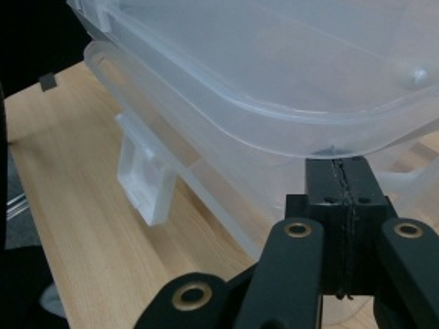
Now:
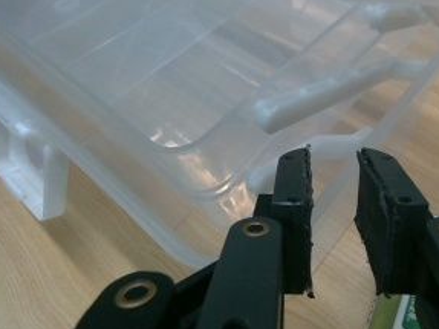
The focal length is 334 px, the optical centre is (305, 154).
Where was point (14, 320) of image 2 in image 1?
[124, 307]
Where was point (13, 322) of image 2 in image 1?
[123, 308]
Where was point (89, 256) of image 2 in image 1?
[182, 262]
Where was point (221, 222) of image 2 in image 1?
hidden
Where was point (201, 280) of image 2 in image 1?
on the gripper
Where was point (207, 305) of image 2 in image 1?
on the gripper
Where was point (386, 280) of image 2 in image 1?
on the gripper
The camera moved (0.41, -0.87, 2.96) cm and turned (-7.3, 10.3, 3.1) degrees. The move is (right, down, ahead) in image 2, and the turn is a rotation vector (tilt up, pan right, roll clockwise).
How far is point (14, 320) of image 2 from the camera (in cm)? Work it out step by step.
Same point in image 1: (124, 307)
Lens distortion: small
With the camera's turn undone = (124, 307) rotated by (7.3, -10.3, -3.1) degrees = (58, 284)
Disparity in x = 58 - 14 = 44 px
Pixels from centre = 58 - 305 = -247 px
Depth = (focal length * move right - pixels from centre * move ahead) / disparity = (334 * 0.41 - (-247) * 2.96) / 44 = (136.94 - (-731.12)) / 44 = 868.06 / 44 = 19.7 cm
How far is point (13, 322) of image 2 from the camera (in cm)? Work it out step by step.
Same point in image 1: (123, 308)
Lens distortion: small
With the camera's turn undone = (123, 308) rotated by (7.3, -10.3, -3.1) degrees = (57, 286)
Disparity in x = 57 - 13 = 44 px
Pixels from centre = 57 - 305 = -248 px
Depth = (focal length * move right - pixels from centre * move ahead) / disparity = (334 * 0.41 - (-248) * 2.96) / 44 = (136.94 - (-734.08)) / 44 = 871.02 / 44 = 19.8 cm
